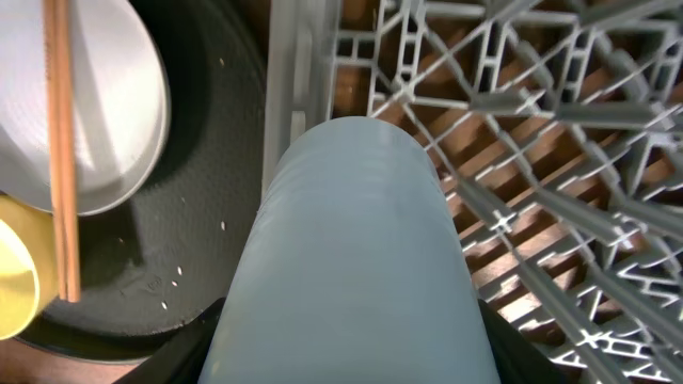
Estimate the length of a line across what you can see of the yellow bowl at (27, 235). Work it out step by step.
Actual size ≈ 9.0 cm
Opposite edges: (28, 208), (28, 324)
Size in the image = 324 − 208 = 116 px
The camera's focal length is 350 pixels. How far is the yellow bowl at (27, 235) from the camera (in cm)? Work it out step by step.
Distance from the camera = focal length × actual size / size in the image = 350 × 9.0 / 116 = 27.2 cm
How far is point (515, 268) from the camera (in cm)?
23.8
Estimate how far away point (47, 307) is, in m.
0.321
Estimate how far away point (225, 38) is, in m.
0.242
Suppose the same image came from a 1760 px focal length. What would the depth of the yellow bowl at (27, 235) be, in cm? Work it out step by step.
Distance from the camera = focal length × actual size / size in the image = 1760 × 9.0 / 116 = 136.6 cm
